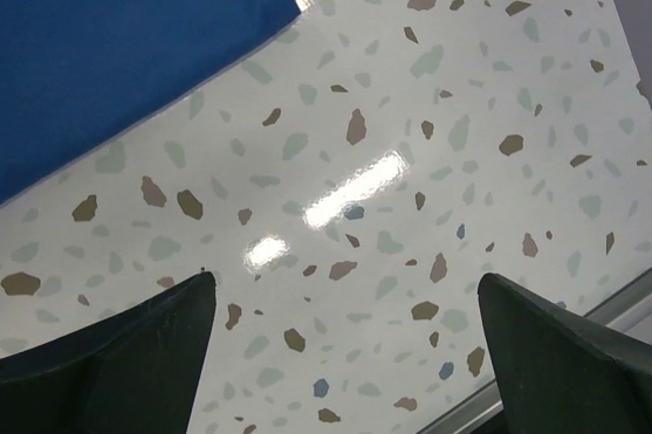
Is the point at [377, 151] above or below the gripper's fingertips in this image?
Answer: above
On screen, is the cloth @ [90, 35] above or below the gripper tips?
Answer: above
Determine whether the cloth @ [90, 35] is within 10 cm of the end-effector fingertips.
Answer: no
